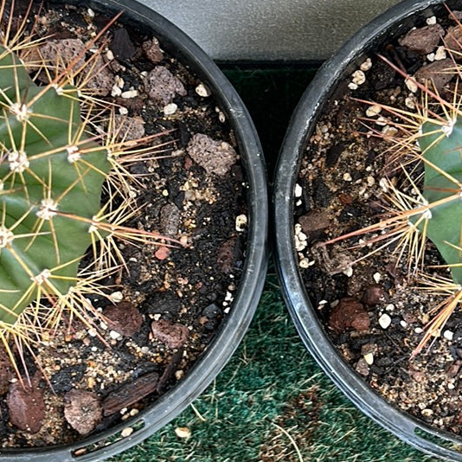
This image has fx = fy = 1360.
[request] Quick check: how far is the spot at <162, 185> from the pot drainage slot located at <111, 439>? A rough figure will do.
[reply] 10 cm
[request] Give me the depth of the spot at <407, 252>. A rough figure will do.
[reply] 53 cm
[request] Let me know the depth of the pot drainage slot located at <111, 439>. A rough figure will do.
[reply] 50 cm
[request] What distance separates the spot at <344, 186> from the spot at <212, 139>? A rough figure will do.
[reply] 5 cm
